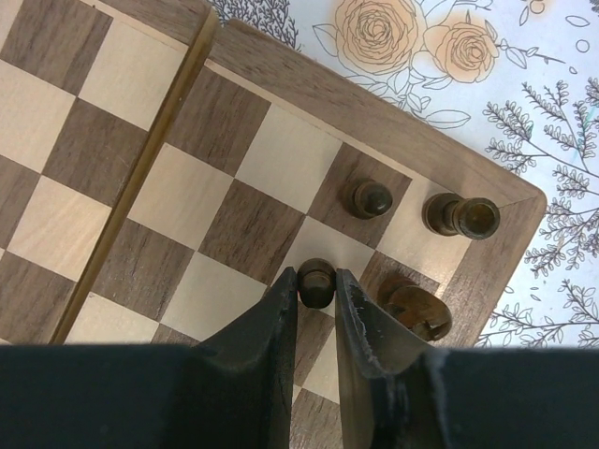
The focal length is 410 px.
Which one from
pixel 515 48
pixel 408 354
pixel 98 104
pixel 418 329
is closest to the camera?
pixel 408 354

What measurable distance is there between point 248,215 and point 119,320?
0.203 ft

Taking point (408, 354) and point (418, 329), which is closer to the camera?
point (408, 354)

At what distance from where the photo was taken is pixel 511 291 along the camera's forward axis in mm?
184

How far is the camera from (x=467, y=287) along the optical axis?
0.517 feet

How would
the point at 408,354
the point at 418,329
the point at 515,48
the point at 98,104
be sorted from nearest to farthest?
the point at 408,354 < the point at 418,329 < the point at 98,104 < the point at 515,48

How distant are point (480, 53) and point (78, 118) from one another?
167mm

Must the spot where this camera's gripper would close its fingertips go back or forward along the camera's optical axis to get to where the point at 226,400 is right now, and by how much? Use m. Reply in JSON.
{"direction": "back", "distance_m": 0.102}

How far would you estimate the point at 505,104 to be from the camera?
178 mm

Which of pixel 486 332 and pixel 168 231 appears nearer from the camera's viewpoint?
pixel 168 231

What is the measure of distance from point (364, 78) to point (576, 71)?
3.88 inches

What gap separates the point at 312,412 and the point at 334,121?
0.114m

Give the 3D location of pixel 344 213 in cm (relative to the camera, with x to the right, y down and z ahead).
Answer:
(1.7, -0.4, 15.3)

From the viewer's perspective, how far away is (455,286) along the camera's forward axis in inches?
6.19

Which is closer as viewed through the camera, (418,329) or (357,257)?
(418,329)

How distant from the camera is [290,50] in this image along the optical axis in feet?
0.487

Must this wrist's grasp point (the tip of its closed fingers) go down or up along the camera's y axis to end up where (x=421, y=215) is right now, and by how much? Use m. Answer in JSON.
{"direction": "up", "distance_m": 0.023}

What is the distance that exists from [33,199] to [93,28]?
0.212 ft

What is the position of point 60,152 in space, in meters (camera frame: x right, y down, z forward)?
(-0.086, -0.026, 0.149)

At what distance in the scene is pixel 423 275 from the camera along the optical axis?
0.156 meters

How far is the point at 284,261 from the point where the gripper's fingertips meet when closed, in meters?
0.015

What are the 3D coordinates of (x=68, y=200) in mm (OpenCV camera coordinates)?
(-83, -9, 150)

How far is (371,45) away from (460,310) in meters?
0.118

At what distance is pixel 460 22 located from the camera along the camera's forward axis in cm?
17.5

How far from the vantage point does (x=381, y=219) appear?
154 millimetres

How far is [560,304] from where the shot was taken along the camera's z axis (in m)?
0.185

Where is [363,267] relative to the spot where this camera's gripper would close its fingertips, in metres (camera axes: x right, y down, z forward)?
(0.018, -0.003, 0.006)
